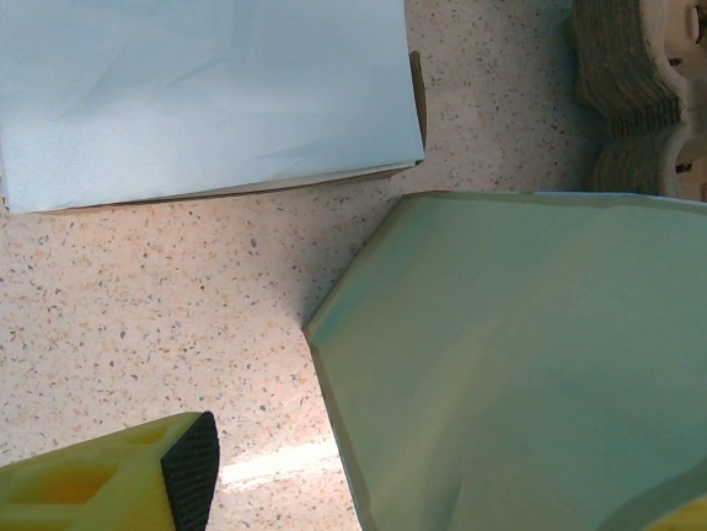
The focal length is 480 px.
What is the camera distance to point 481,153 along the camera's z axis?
0.326 m

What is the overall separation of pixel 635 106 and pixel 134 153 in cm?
27.3

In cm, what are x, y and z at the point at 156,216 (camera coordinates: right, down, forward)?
(-11.8, -2.9, 28.3)

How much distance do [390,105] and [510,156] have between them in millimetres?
121

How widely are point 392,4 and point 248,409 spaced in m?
0.249

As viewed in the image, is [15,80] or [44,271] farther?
[44,271]

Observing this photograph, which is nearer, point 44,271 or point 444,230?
point 444,230

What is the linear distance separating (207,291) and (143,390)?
7.1cm

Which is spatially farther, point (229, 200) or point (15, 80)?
point (229, 200)

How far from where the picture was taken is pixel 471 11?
0.318 m

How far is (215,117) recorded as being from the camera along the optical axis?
230 millimetres

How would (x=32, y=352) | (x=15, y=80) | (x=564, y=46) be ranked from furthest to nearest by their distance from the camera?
(x=564, y=46) → (x=32, y=352) → (x=15, y=80)

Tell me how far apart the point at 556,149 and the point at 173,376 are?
0.298 metres

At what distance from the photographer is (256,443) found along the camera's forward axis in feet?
0.999

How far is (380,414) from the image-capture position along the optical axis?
0.154 metres

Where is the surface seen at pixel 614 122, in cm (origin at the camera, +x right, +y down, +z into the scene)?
(16.2, -8.9, 29.8)

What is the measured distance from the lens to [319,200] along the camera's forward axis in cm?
30.3

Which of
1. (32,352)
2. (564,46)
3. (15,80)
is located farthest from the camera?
(564,46)

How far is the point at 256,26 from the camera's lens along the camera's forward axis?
9.09 inches

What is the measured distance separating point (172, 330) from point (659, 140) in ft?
0.973

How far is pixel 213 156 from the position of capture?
0.231 metres

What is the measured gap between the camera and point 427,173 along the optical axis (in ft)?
1.044

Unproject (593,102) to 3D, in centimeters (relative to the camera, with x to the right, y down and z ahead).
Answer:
(15.0, -10.2, 29.9)
